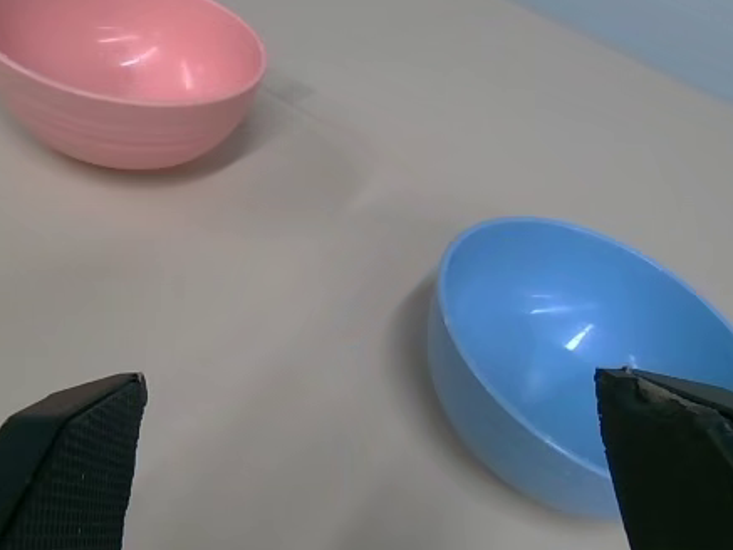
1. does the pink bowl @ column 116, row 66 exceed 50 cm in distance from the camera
nope
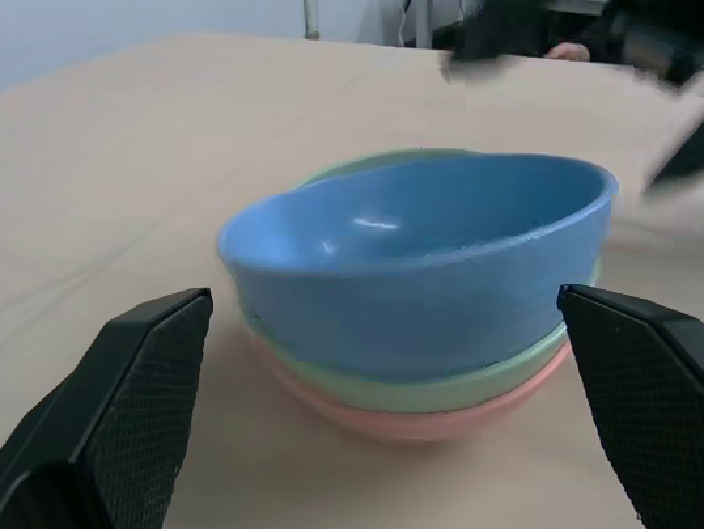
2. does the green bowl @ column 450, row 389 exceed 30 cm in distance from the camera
nope
